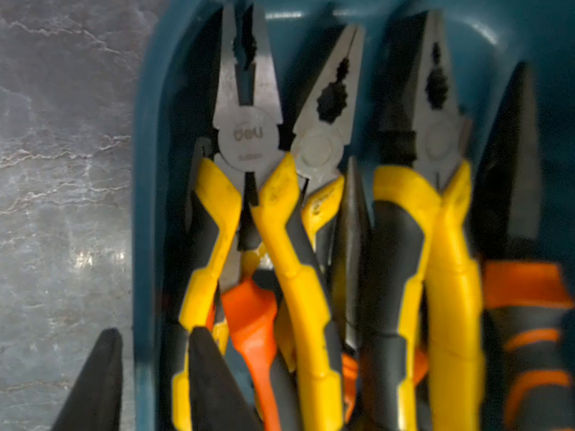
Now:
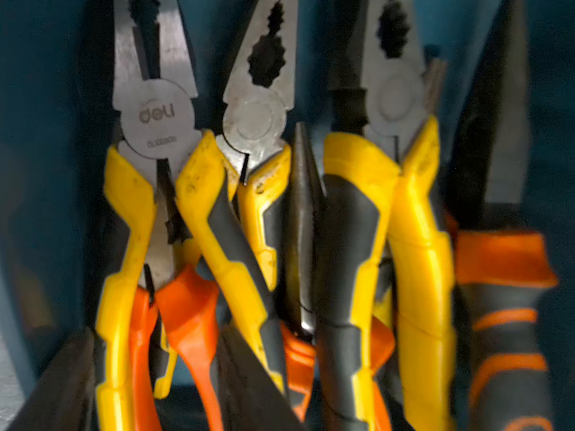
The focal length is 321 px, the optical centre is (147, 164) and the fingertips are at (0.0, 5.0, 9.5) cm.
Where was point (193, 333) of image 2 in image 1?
[257, 333]
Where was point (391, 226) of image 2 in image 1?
[432, 249]
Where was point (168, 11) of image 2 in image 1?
[263, 54]
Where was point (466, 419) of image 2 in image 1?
out of view
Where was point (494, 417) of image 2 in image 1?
[530, 430]
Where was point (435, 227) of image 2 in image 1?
[467, 255]
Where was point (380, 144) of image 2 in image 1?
[426, 177]
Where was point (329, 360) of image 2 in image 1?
[374, 371]
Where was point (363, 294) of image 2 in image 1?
[410, 306]
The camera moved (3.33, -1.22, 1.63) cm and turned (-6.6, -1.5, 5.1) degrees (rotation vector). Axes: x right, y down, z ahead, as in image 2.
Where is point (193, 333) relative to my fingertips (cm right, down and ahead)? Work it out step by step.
In image 1: (257, 333)
Lens distortion: small
With the camera's turn undone = (257, 333) rotated by (6.6, 1.5, -5.1) degrees = (273, 280)
Shift in x = 273 - 193 = 80 px
Pixels from centre = 273 - 147 = 126 px
Depth = (focal length * move right - pixels from centre * move ahead) / shift = (321 * 3.33 - 126 * 1.63) / 80 = (1068.93 - 205.38) / 80 = 863.55 / 80 = 10.8 cm
Right of the camera ≈ 1.6 cm
Down from the camera ≈ 5.3 cm
From the fingertips = (right, down, depth) - fingertips = (1.6, 5.3, 10.8) - (0.0, 5.0, 9.5) = (1.6, 0.3, 1.3) cm
Between the fingers? maybe
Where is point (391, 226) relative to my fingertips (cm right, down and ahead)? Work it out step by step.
In image 1: (432, 249)
Lens distortion: small
With the camera's turn undone = (432, 249) rotated by (6.6, 1.5, -5.1) degrees = (447, 186)
Shift in x = 447 - 391 = 56 px
Pixels from centre = 447 - 147 = 300 px
Depth = (focal length * move right - pixels from centre * move ahead) / shift = (321 * 3.33 - 300 * 1.63) / 56 = (1068.93 - 489) / 56 = 579.93 / 56 = 10.4 cm
Right of the camera = (x - centre x) * depth / focal length = (391 - 147) * 10.4 / 321 = 7.9 cm
Down from the camera = (y - centre y) * depth / focal length = (226 - 164) * 10.4 / 321 = 2.0 cm
From the fingertips = (right, down, depth) - fingertips = (7.9, 2.0, 10.4) - (0.0, 5.0, 9.5) = (7.9, -3.0, 0.9) cm
Between the fingers? no
